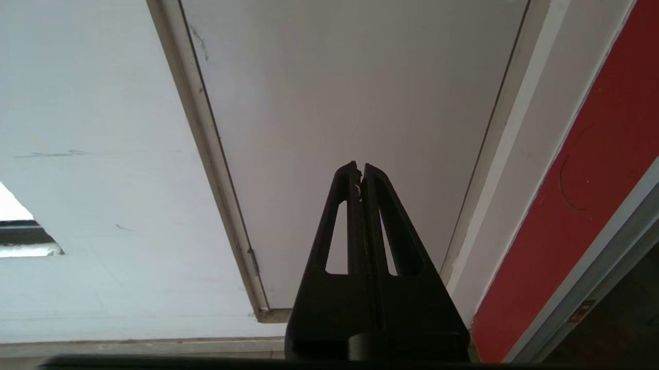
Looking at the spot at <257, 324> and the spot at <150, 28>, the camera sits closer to the spot at <150, 28>.
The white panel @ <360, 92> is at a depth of 55.8 centimetres.
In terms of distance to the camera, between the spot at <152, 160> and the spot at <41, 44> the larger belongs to the spot at <152, 160>.
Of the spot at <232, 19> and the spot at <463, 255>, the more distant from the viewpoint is the spot at <463, 255>.
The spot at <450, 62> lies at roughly 53.0 centimetres from the camera.
